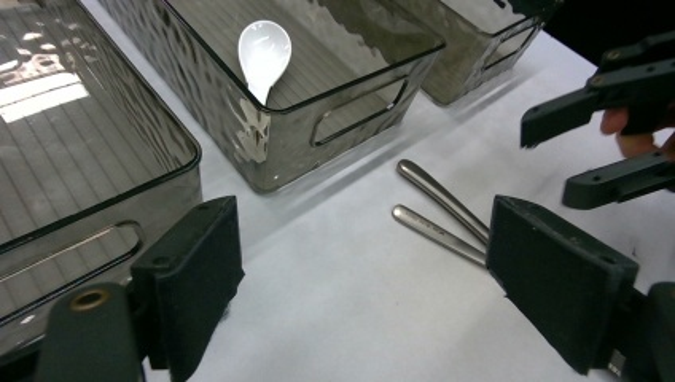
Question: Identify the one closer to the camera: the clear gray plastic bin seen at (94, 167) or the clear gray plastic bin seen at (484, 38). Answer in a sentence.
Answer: In the comparison between the clear gray plastic bin seen at (94, 167) and the clear gray plastic bin seen at (484, 38), the closer to the camera is the clear gray plastic bin seen at (94, 167).

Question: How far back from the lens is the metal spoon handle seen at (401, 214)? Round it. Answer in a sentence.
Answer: The camera's distance to the metal spoon handle seen at (401, 214) comes out to 24 centimeters.

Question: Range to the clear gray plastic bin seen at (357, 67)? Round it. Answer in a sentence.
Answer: The clear gray plastic bin seen at (357, 67) lies at roughly 31 centimeters from the camera.

